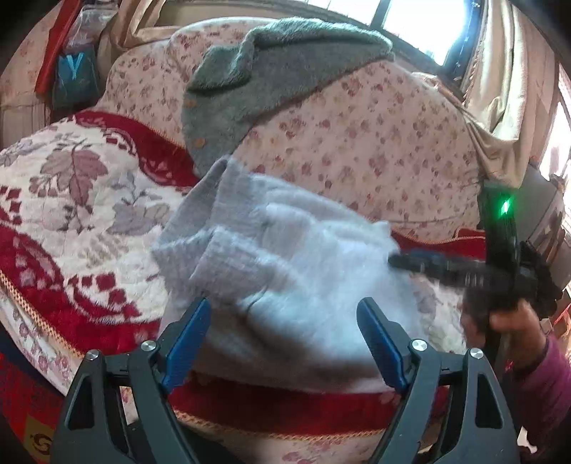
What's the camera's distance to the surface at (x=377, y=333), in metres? roughly 0.09 m
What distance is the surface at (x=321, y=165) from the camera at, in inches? roughly 21 in
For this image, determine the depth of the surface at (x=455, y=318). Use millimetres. roughly 344 mm
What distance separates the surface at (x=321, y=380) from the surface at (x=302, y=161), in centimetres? roughly 49 cm
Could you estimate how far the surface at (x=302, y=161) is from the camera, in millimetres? roughly 523 mm
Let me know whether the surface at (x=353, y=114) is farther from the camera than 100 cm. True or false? false
